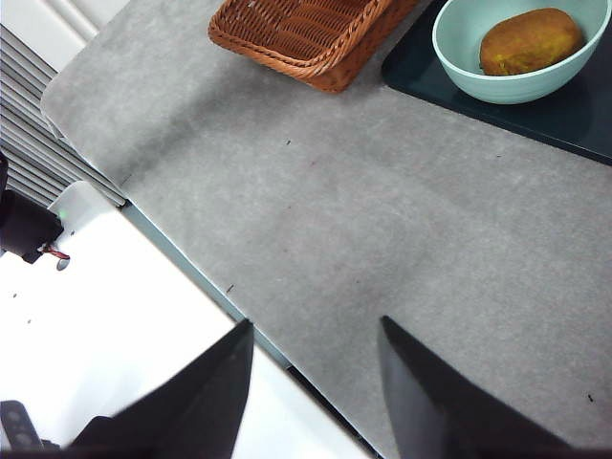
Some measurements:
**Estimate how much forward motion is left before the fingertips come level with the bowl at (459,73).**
Roughly 23.5 centimetres.

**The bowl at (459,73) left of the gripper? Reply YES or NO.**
NO

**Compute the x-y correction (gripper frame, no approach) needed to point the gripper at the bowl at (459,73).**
Right by 10.7 centimetres and up by 6.3 centimetres.

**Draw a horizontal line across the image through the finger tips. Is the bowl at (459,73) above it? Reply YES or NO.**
YES.

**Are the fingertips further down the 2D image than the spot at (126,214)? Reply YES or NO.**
YES.

